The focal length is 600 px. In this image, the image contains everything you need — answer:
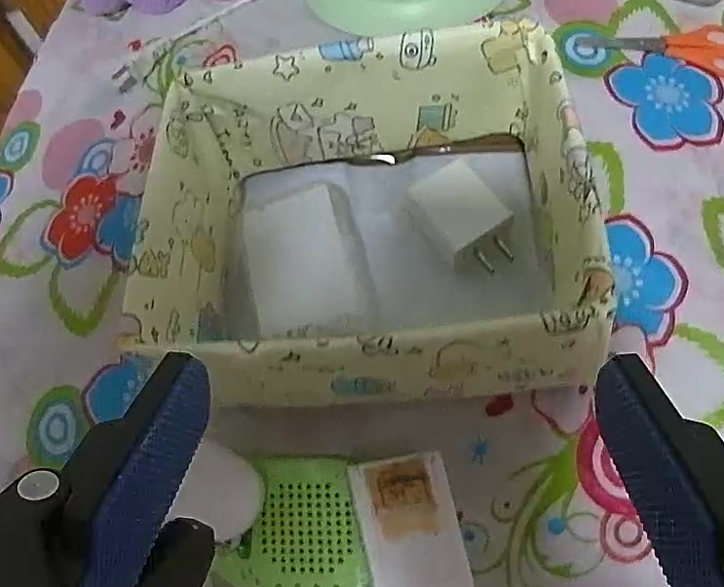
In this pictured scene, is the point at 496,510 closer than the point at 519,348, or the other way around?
the point at 519,348

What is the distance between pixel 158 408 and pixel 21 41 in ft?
2.439

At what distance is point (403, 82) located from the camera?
289 millimetres

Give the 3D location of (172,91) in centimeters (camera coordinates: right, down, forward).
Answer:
(-9.9, -10.2, 28.6)

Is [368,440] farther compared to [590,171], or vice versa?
[368,440]

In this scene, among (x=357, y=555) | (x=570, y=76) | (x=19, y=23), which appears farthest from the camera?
(x=19, y=23)

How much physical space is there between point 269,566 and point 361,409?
0.310 ft

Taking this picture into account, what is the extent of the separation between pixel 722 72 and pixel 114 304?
437 mm

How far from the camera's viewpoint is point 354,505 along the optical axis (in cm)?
26.8

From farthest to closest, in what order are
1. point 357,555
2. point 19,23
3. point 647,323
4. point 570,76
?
point 19,23 → point 570,76 → point 647,323 → point 357,555

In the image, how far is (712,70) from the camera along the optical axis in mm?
345

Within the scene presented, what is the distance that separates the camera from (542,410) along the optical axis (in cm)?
28.9

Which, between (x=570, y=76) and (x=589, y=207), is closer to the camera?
(x=589, y=207)

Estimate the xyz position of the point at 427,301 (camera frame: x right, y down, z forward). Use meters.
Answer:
(0.034, 0.004, 0.314)

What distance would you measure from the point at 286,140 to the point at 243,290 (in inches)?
3.40

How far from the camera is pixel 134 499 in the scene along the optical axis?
0.084 metres

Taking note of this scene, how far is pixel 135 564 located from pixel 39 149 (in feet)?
1.444

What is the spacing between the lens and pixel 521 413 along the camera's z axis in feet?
0.951

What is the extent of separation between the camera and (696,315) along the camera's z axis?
288mm

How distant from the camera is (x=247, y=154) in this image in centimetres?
33.7

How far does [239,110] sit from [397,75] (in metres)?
0.087

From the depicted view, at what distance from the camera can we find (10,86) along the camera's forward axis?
0.667 m

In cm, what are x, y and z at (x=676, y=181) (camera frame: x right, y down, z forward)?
(18.8, -6.3, 31.9)
